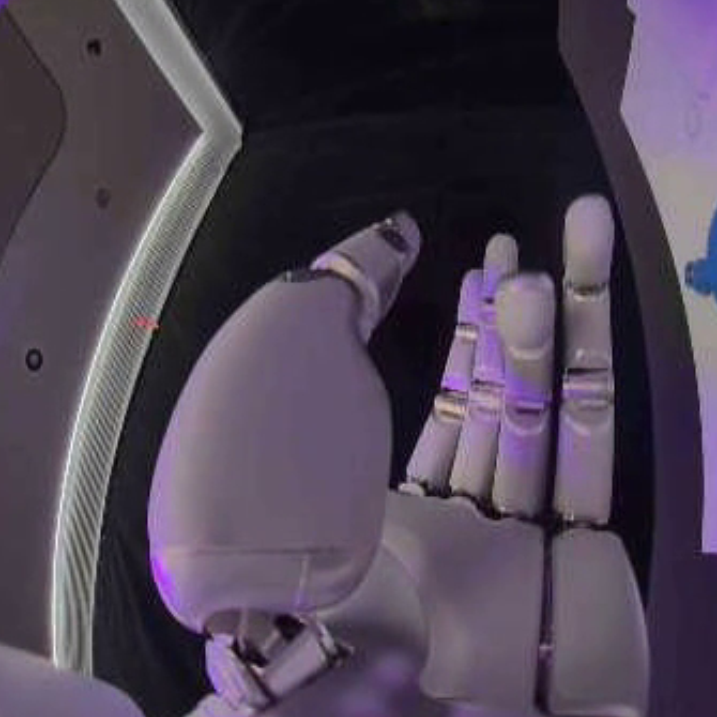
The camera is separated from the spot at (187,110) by 104.6 cm.
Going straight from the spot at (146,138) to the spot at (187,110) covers 22.7 cm.
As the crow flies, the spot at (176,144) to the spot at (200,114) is 17.0 cm.
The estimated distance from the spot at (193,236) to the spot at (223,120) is 51.5 cm.
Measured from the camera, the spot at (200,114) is 107.4 cm away.
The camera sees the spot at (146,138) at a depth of 95.3 cm.
